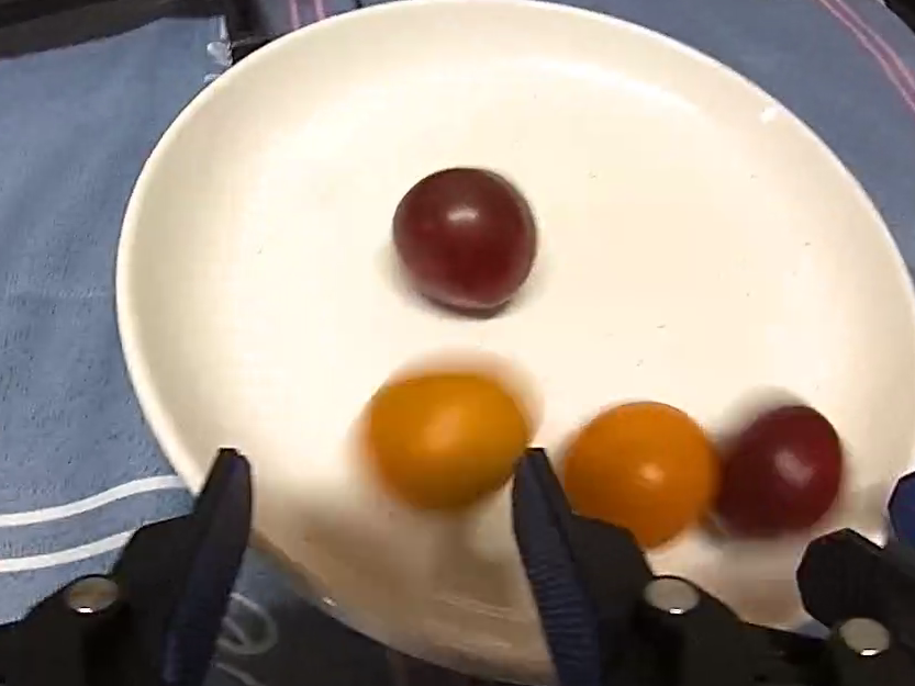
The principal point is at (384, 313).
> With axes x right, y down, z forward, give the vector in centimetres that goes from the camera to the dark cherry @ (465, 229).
(2.3, -1.8, 17.6)
